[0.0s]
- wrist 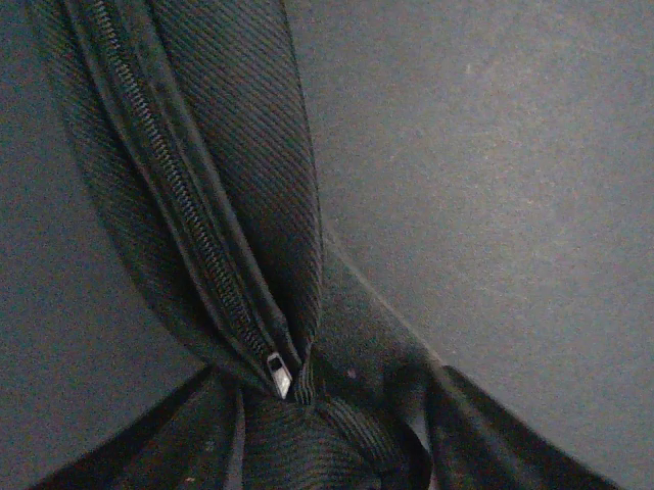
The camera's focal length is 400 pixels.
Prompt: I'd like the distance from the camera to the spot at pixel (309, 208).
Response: about 8.6 cm

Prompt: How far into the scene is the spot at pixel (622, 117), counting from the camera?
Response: about 9.1 cm

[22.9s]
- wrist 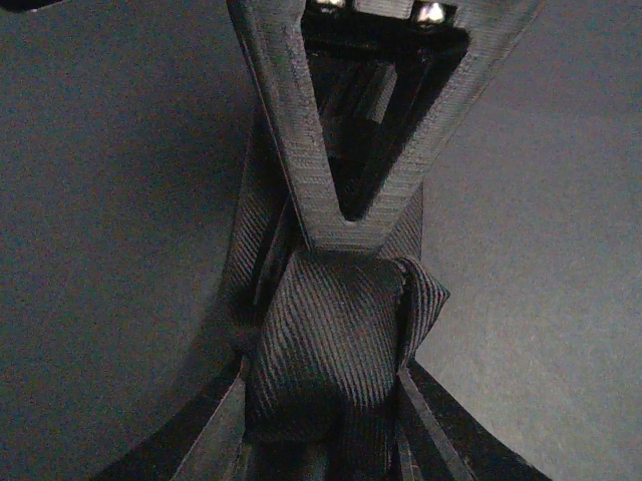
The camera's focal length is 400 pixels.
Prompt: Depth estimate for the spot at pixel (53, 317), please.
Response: about 10.5 cm

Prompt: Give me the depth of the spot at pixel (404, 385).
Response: about 7.7 cm

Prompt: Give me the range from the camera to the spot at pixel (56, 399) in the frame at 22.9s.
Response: about 9.7 cm

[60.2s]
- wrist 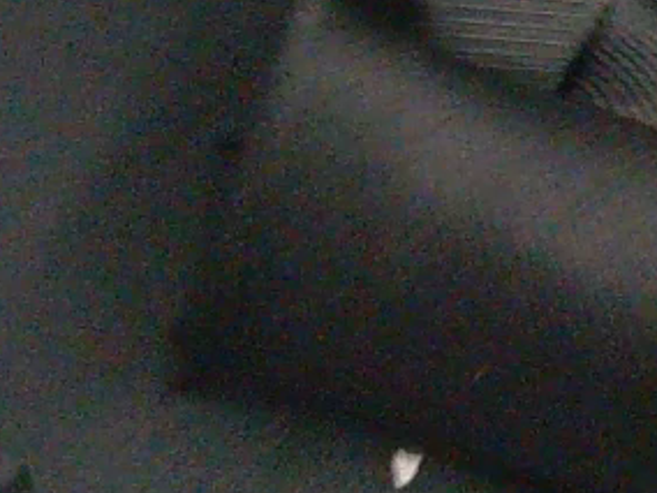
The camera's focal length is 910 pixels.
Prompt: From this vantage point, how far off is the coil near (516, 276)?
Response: about 9.0 cm

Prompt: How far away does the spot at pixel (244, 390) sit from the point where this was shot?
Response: about 12.5 cm

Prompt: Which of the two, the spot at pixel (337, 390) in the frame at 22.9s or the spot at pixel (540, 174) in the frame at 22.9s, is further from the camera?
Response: the spot at pixel (540, 174) in the frame at 22.9s

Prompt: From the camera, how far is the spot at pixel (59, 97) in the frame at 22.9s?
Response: about 13.5 cm

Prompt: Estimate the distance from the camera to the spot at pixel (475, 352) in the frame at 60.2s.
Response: about 9.3 cm

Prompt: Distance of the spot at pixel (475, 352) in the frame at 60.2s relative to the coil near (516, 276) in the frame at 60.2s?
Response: about 1.0 cm

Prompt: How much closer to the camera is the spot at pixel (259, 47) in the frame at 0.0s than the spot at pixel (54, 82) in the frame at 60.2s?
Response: 5.9 cm

